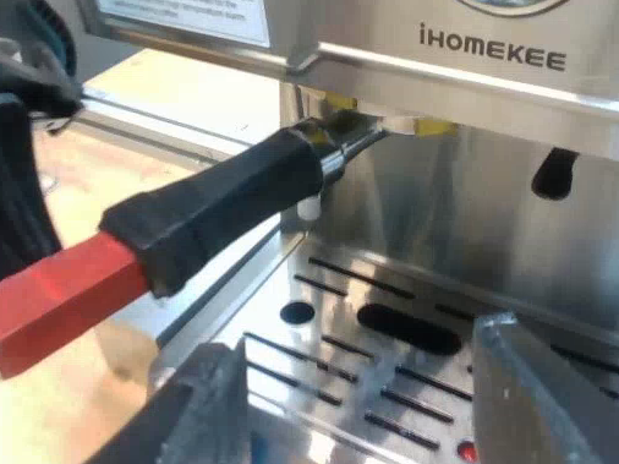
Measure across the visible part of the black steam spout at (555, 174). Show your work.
Actual size ~ 1.2 cm
Opposite edges: (538, 170), (571, 178)
Size in the image = sqrt((571 - 538)**2 + (178 - 170)**2) = 34 px
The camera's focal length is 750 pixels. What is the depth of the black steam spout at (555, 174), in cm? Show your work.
Distance from the camera = focal length * actual size / size in the image = 750 * 1.2 / 34 = 26.5 cm
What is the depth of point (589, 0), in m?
0.172
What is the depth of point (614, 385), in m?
0.344
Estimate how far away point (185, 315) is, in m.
0.401
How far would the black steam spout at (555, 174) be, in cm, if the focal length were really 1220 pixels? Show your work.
Distance from the camera = focal length * actual size / size in the image = 1220 * 1.2 / 34 = 43.1 cm
